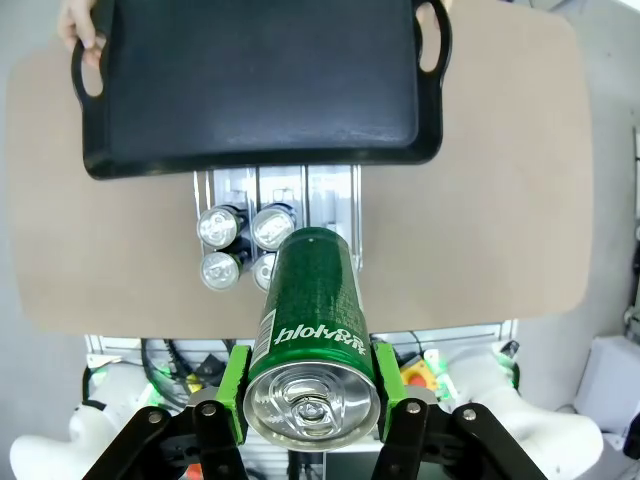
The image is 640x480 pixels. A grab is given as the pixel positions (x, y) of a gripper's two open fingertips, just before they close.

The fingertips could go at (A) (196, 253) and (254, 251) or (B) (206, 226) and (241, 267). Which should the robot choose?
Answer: A

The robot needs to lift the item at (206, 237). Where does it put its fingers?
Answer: [[198, 249], [249, 245]]

